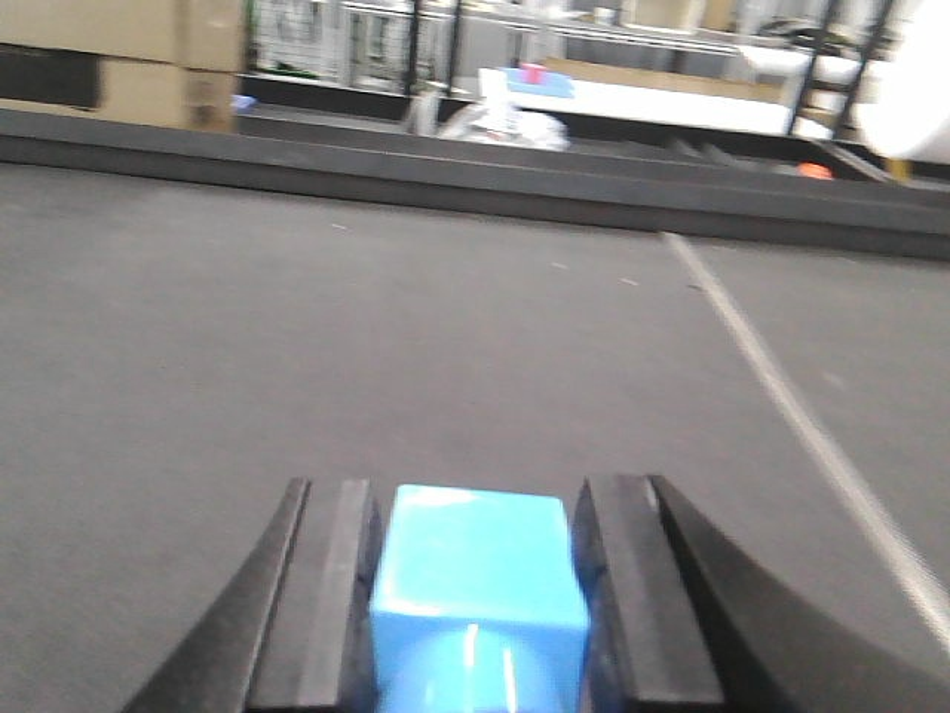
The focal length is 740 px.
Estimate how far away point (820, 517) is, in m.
0.56
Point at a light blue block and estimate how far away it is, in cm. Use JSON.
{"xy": [480, 620], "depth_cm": 9.7}
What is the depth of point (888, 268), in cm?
105.2
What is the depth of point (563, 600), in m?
0.10
